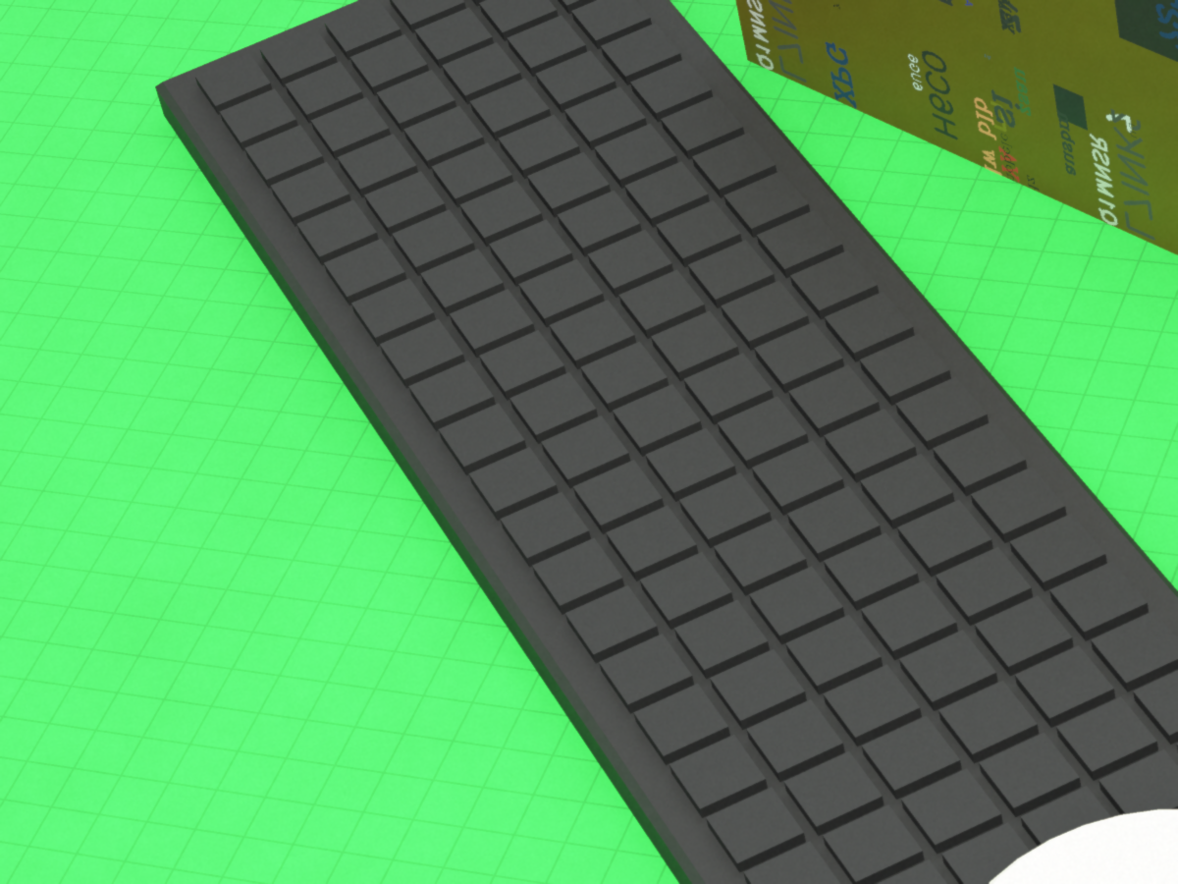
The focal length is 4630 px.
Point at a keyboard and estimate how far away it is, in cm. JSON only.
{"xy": [698, 440], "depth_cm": 109.2}
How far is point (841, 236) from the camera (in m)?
1.143
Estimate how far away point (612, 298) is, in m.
1.141
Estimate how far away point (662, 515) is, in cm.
107.5
